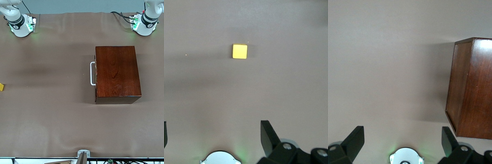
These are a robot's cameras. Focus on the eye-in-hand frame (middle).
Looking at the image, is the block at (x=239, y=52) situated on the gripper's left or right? right
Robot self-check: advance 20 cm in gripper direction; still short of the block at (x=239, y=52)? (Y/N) Y
